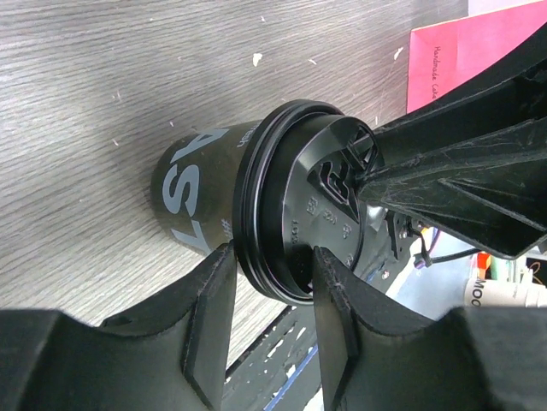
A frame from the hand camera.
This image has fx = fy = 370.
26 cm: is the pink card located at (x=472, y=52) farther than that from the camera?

yes

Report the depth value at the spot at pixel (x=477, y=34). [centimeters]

approx. 38.9 cm

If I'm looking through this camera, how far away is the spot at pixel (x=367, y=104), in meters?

approx. 0.373 m

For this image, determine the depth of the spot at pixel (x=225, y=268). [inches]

approx. 4.7 in

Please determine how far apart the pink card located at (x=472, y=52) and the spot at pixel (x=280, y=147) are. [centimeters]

approx. 35.9 cm

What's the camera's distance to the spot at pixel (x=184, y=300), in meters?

approx. 0.088 m

